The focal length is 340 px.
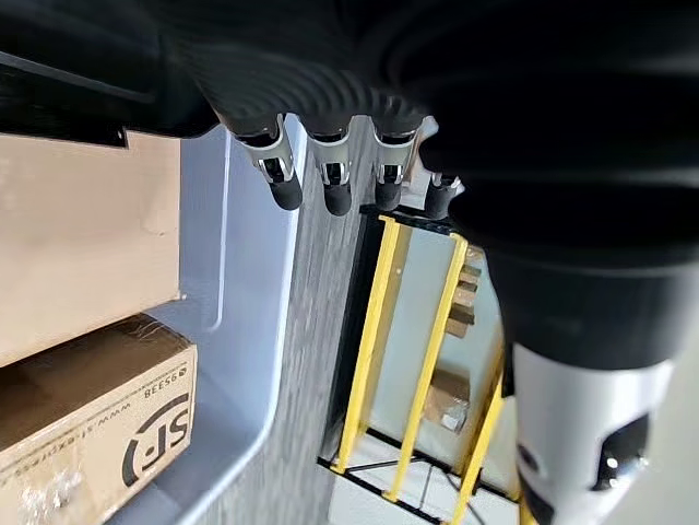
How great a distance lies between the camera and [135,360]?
282 millimetres

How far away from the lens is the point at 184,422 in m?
0.34

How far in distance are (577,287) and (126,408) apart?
12.66 inches

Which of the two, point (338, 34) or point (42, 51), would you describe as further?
point (42, 51)

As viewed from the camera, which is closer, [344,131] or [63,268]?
[344,131]

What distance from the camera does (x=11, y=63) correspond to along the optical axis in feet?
0.59

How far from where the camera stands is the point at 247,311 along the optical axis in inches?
14.33

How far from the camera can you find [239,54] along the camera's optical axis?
73mm

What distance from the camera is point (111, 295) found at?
10.79 inches

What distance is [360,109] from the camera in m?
0.10

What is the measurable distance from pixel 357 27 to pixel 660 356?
0.235 feet

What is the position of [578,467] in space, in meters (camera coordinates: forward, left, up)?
(0.063, -0.041, -0.034)

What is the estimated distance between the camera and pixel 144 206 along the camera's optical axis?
27.7cm

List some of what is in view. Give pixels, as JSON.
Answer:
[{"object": "yellow rack", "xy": [415, 351]}]

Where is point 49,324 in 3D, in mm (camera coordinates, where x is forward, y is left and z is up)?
(238, 215, -29)

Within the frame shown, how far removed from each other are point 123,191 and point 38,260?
7.3 cm

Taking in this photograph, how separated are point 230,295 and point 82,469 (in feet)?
0.59

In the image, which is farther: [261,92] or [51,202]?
[51,202]
